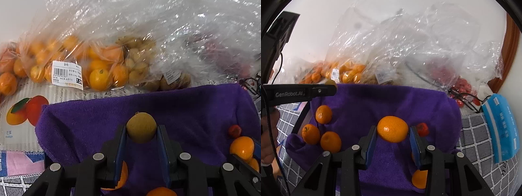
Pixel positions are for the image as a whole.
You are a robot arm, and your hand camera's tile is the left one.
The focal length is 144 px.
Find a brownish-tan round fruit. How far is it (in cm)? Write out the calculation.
Pixel: (141, 126)
Endpoints: (131, 117), (152, 138)
Apparent size = √((152 − 131)² + (138 − 117)²) = 30 px
True size ≈ 2.4 cm
Depth = focal length × true size / apparent size = 144 × 2.4 / 30 = 11.5 cm
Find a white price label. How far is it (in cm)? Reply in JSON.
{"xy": [67, 75], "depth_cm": 18.4}
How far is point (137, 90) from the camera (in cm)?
21.7
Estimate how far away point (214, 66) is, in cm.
22.2
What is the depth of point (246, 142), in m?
0.13
